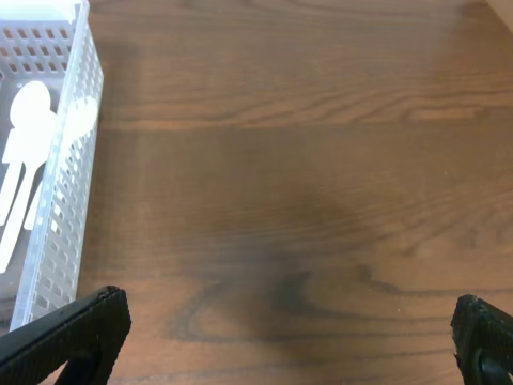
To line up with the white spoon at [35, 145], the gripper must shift left.
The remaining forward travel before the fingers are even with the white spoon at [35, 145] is 265 millimeters.
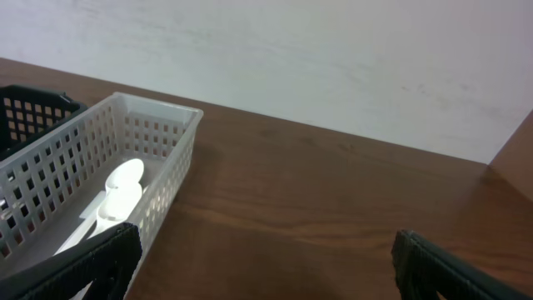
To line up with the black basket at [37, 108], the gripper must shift left.
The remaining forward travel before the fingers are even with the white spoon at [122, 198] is 185 millimeters.
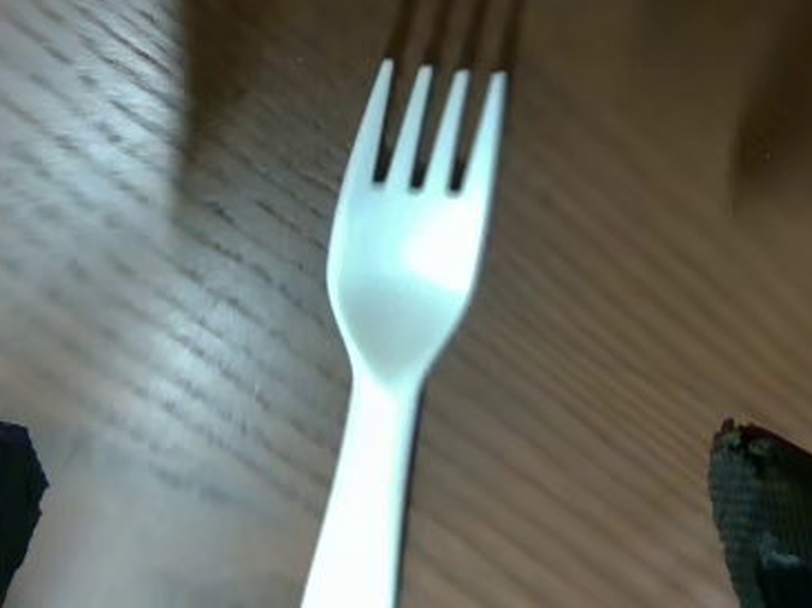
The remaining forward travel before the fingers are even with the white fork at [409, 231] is 35 millimeters.
